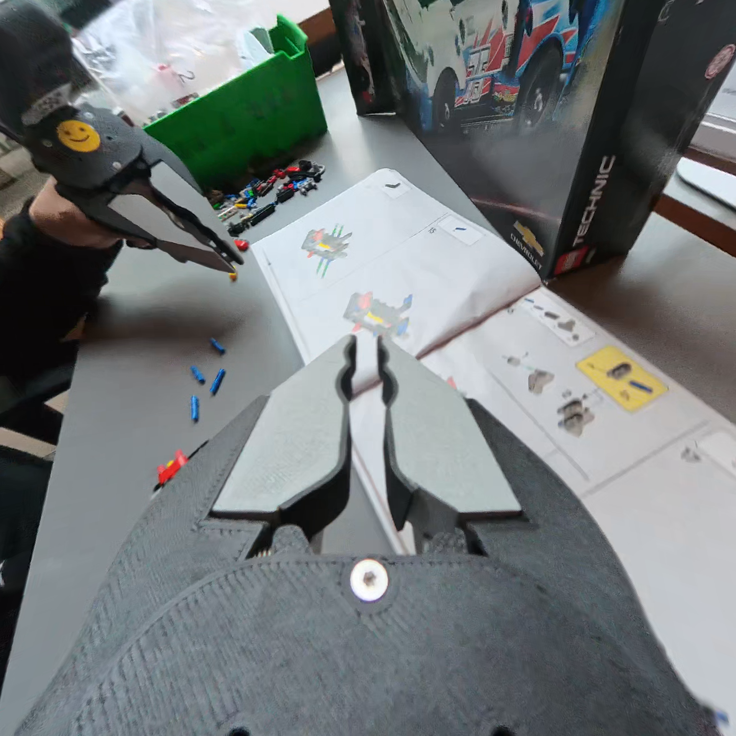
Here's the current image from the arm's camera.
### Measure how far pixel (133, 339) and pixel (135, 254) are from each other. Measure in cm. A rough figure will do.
They're about 19 centimetres apart.

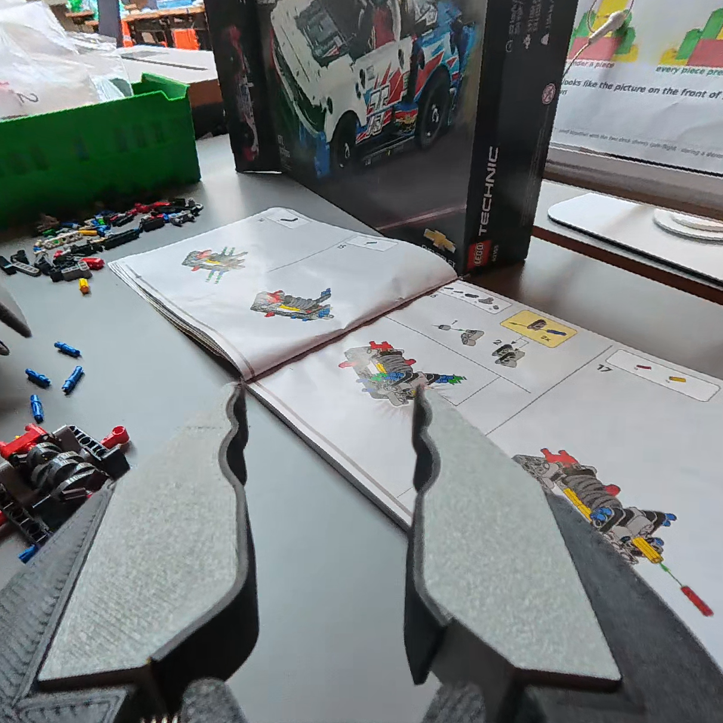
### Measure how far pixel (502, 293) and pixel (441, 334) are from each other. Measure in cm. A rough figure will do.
They're about 8 centimetres apart.

